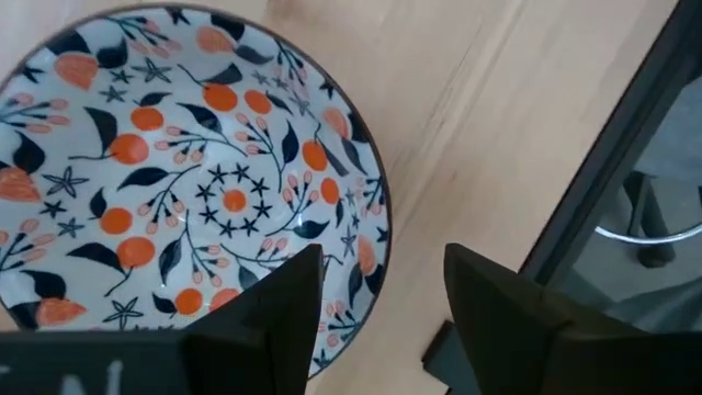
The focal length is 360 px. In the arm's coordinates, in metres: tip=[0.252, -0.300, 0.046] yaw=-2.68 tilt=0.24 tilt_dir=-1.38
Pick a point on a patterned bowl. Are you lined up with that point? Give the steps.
Patterned bowl: pixel (191, 165)
Going straight down, the gripper lands at: (386, 263)
Error right in the picture ≈ -0.073 m
Error up in the picture ≈ 0.029 m
Picture right, in the arm's axes = (cos(yaw), sin(yaw)) = (cos(-2.68), sin(-2.68)) = (-0.895, -0.445)
Picture up, in the arm's axes = (-sin(yaw), cos(yaw)) = (0.445, -0.895)
Move = error right × picture right + error up × picture up = -0.073 × (-0.895, -0.445) + 0.029 × (0.445, -0.895) = (0.078, 0.007) m
Goal = tip + move = (0.252, -0.300) + (0.078, 0.007) = (0.330, -0.293) m
Distance to move = √(0.078² + 0.007²) = 0.078 m
Lined up (within 0.02 m)? 0.078 ≥ 0.02, so no
